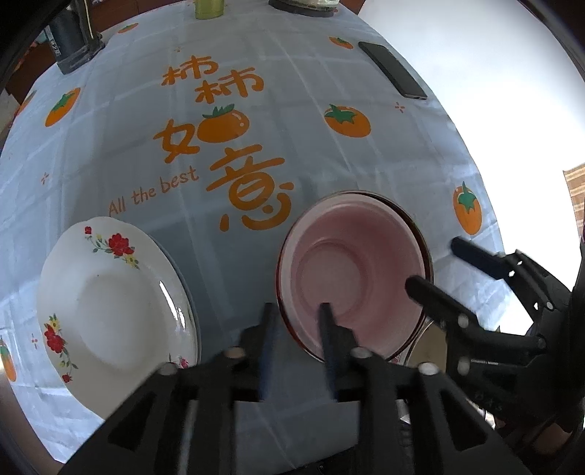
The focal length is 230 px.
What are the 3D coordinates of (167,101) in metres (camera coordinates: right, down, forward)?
(-0.155, -0.183, 0.194)

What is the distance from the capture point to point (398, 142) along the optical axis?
253 millimetres

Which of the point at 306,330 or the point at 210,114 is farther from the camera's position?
the point at 210,114

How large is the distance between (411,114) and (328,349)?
14.19 inches

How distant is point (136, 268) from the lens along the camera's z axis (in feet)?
0.475

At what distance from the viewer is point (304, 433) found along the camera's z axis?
17.6 cm

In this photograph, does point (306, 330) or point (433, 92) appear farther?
point (433, 92)

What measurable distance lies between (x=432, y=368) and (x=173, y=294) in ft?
0.507

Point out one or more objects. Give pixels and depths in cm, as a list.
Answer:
- pale pink plastic bowl [356, 278]: 19.2 cm
- dark red bowl [418, 234]: 16.2 cm
- white flowered plate [110, 303]: 14.4 cm

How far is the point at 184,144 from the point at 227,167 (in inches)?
2.25

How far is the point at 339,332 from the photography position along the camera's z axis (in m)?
0.092

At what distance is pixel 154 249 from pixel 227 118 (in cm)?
16.2

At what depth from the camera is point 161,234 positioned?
17.7 cm

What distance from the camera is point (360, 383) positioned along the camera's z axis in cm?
6.5

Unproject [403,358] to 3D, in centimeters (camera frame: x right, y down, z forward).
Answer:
(12.1, 11.9, 20.9)

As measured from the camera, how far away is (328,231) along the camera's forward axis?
16.9cm

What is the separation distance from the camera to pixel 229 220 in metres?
0.192
